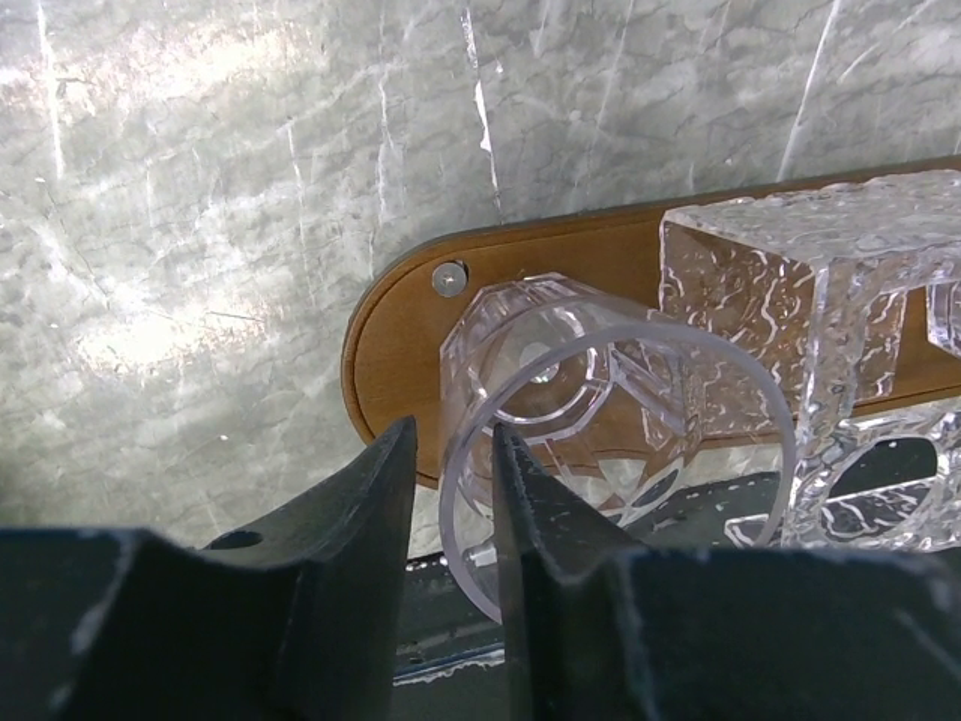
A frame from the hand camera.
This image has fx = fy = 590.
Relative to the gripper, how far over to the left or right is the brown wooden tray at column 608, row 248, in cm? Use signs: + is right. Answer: +5.0
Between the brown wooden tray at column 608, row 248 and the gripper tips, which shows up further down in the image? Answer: the gripper tips
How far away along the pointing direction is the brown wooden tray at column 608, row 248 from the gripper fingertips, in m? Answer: 0.079
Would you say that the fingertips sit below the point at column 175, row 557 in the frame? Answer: no
